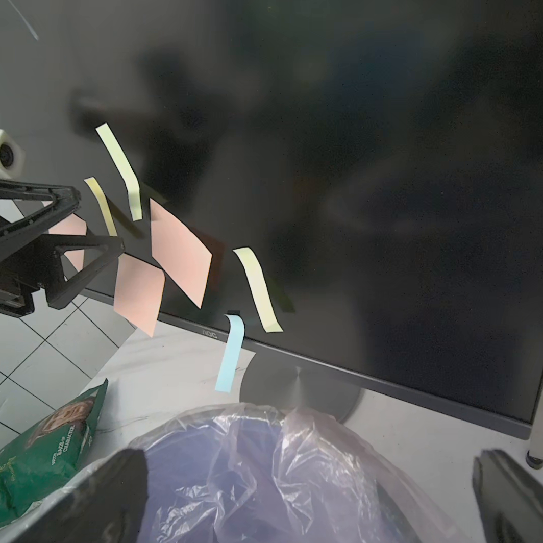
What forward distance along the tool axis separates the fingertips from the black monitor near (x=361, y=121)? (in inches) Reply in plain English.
The axial distance from the jaws to the black monitor near (x=361, y=121) is 4.7 inches.
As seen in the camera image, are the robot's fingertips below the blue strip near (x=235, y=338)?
Yes.
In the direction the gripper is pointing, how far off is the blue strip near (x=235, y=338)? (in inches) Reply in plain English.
Moving straight along its axis, the tool tip reaches the level of the blue strip near (x=235, y=338) after 8.4 inches.
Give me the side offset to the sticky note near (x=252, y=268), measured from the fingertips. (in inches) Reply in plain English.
The horizontal offset in the image from the tool tip to the sticky note near (x=252, y=268) is 2.0 inches left.
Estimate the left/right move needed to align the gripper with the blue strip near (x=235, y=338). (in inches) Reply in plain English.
Lining my fingers up with the blue strip near (x=235, y=338) takes a sideways move of 3.1 inches left.
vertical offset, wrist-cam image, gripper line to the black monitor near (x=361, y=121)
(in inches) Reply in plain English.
On the wrist cam picture, the black monitor near (x=361, y=121) is away from where the fingers aim, vertically, by 2.9 inches up.
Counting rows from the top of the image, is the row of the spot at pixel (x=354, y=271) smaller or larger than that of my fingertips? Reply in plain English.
The row number is smaller for the spot at pixel (x=354, y=271).
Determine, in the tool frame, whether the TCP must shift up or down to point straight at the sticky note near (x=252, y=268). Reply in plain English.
For pointing at the sticky note near (x=252, y=268), the required vertical shift in the gripper's frame is down.
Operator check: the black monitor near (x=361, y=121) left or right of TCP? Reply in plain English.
To grasp the black monitor near (x=361, y=121), the jaws have to slide right.
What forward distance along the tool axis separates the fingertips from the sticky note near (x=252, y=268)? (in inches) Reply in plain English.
The sticky note near (x=252, y=268) lies ahead of the gripper tips, along the gripper axis, by 7.4 inches.
